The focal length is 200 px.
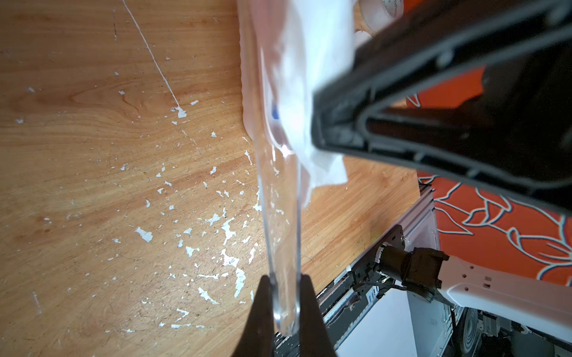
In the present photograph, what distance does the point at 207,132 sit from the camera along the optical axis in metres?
0.27

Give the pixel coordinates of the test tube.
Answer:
(281, 216)

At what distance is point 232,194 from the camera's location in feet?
0.93

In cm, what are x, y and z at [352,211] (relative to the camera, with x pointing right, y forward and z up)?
(13.4, 42.8, -7.8)

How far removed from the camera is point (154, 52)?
23.1cm

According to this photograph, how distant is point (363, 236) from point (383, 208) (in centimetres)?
9.1

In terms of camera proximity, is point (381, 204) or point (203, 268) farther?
point (381, 204)

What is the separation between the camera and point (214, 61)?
268 millimetres

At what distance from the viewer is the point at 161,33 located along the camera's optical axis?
234mm

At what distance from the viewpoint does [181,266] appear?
0.822 ft

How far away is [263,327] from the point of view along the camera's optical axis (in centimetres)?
6.6

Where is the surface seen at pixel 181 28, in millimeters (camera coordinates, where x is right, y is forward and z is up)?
(-132, 245, 166)

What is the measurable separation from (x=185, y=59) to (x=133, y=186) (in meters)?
0.15

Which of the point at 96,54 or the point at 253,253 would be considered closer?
the point at 96,54

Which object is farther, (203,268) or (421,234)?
(421,234)

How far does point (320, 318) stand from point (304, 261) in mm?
307

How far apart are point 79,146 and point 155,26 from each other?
148 mm

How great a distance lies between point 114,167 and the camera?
21.3 centimetres
